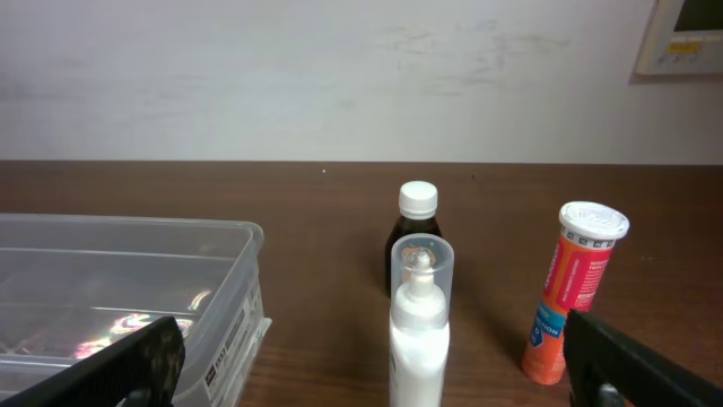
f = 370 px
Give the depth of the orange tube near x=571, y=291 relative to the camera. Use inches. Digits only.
8.7
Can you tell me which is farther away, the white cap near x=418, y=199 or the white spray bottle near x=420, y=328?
white cap
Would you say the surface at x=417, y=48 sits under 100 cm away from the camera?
Yes.
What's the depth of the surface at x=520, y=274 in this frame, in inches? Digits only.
14.5
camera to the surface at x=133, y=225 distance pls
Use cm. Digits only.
29.3
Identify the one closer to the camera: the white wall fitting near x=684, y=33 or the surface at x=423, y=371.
surface at x=423, y=371
